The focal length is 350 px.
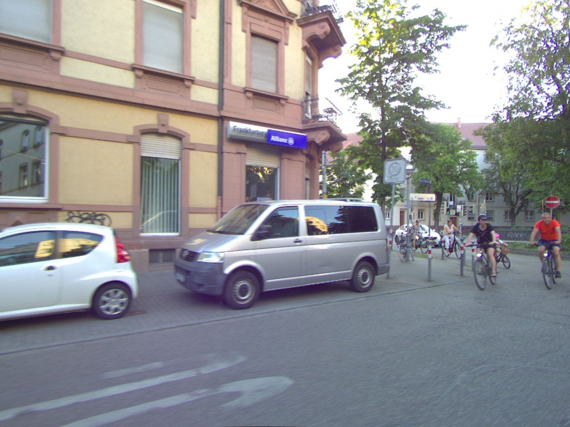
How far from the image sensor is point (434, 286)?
26.4 ft

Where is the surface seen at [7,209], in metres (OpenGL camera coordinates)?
(-6.51, 0.09, -7.87)

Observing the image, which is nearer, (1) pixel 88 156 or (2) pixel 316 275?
(2) pixel 316 275

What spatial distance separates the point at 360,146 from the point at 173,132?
879 cm

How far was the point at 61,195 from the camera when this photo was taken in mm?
8523

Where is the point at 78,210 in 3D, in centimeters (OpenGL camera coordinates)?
(-530, 7, -871)

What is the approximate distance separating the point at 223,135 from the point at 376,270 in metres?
6.01

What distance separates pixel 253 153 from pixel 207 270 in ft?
21.4

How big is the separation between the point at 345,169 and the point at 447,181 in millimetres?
30977

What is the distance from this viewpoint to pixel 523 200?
178ft

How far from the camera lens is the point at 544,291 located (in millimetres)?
7824

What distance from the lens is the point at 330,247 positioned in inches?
285

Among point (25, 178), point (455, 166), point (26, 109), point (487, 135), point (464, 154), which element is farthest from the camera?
point (455, 166)

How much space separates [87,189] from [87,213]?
605 millimetres

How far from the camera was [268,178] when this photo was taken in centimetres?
1692

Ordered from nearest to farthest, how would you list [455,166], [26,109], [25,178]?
1. [26,109]
2. [25,178]
3. [455,166]

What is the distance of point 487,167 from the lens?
58998 mm

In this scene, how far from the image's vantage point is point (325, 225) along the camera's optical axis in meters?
8.70

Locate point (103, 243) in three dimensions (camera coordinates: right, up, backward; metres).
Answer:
(-2.87, -0.45, -5.39)

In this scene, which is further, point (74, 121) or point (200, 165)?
point (200, 165)

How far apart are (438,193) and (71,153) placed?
51661 millimetres

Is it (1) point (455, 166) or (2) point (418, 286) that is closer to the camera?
(2) point (418, 286)

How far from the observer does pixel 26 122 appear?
9104 mm
